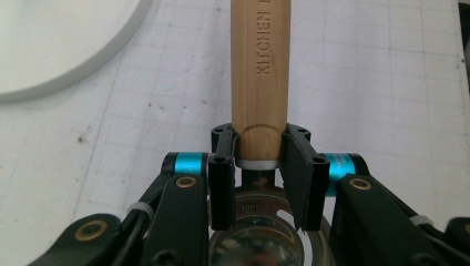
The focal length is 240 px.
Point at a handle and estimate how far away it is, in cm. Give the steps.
Location: (258, 67)
Opposite edges: (232, 81), (287, 81)
Apparent size = 287 − 232 = 55 px
Real size ≈ 2.0 cm
Distance from the camera = focal length × real size / apparent size = 240 × 2.0 / 55 = 8.7 cm
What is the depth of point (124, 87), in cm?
17.6
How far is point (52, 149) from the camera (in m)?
0.164
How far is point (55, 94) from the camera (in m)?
0.176
